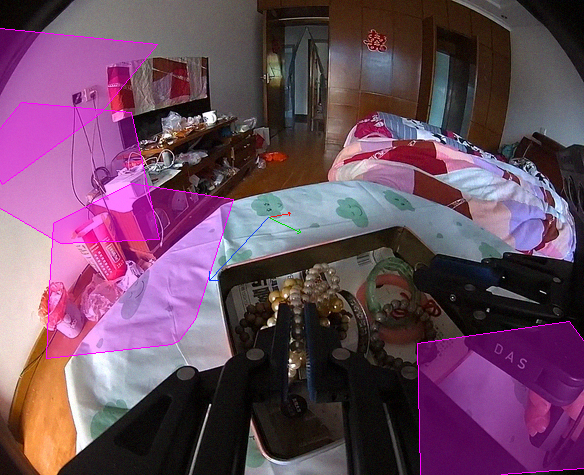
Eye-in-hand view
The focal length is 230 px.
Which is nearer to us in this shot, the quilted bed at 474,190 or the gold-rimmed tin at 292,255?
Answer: gold-rimmed tin
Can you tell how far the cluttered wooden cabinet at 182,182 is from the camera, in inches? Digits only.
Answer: 44.1
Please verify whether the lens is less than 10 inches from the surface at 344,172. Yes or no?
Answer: no
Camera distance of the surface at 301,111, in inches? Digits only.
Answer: 162.7
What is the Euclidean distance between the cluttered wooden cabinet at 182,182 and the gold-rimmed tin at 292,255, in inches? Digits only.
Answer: 46.7
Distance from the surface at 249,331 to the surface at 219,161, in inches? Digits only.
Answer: 63.5
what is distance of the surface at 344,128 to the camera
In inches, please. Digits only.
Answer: 104.4
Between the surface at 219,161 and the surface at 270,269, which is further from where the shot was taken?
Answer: surface at 219,161
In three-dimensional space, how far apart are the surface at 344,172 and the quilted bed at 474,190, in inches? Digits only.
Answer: 18.5
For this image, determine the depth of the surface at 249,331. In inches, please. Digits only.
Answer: 6.4
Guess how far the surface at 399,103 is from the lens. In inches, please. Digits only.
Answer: 85.8
